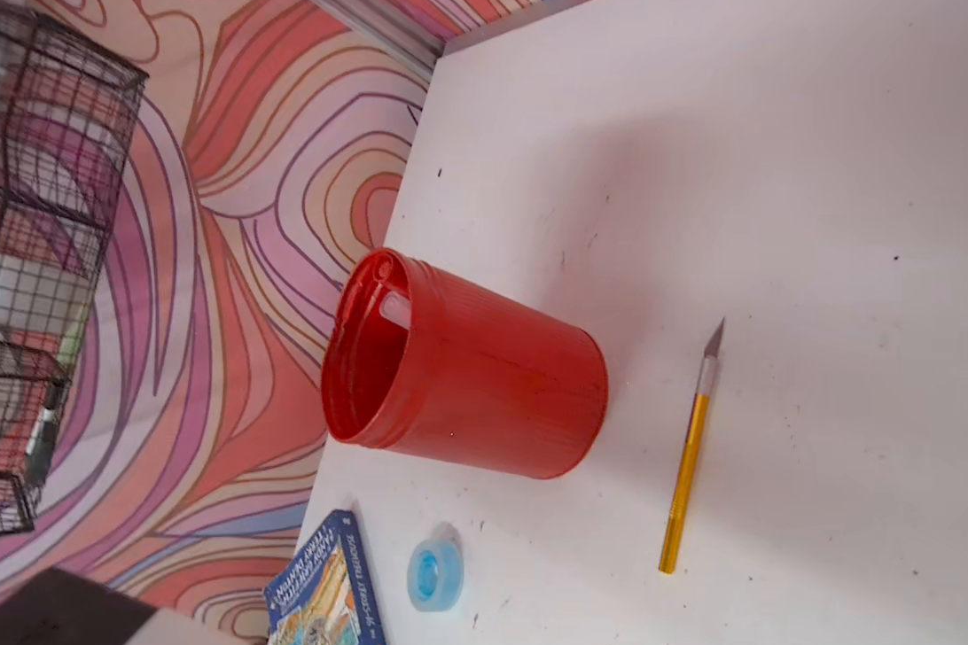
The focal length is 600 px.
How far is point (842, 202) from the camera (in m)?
0.305
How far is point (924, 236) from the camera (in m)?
0.274
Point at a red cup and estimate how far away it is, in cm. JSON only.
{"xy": [478, 386], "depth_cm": 32.3}
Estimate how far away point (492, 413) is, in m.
0.335
